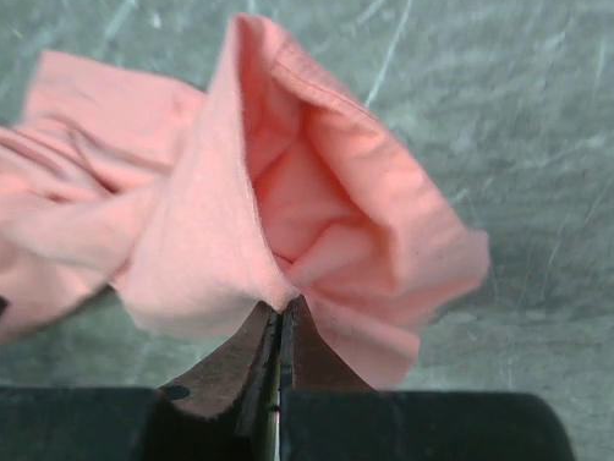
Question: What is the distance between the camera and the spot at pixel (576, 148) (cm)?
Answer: It's roughly 27.3 cm from the lens.

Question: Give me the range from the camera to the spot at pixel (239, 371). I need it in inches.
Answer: 3.3 in or so.

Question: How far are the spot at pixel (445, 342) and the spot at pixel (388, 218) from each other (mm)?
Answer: About 143 mm apart.

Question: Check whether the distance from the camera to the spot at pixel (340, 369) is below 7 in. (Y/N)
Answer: Y.

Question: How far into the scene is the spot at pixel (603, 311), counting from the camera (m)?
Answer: Its depth is about 0.255 m.

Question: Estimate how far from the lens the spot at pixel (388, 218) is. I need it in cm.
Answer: Around 17.0 cm.

